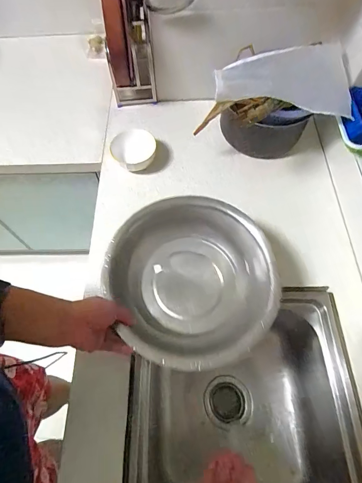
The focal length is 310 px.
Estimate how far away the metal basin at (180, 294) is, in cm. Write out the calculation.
Endpoints: (101, 285), (281, 286)
Actual size: about 34.6 cm
Size in the image = sqrt((281 - 101)^2 + (286 - 285)^2) = 180 px
Distance from the camera = focal length * actual size / size in the image = 310 * 34.6 / 180 = 59.6 cm
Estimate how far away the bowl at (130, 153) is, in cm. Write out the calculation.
Endpoints: (109, 150), (156, 150)
Actual size: about 12.3 cm
Size in the image = 156 - 109 = 47 px
Distance from the camera = focal length * actual size / size in the image = 310 * 12.3 / 47 = 81.1 cm
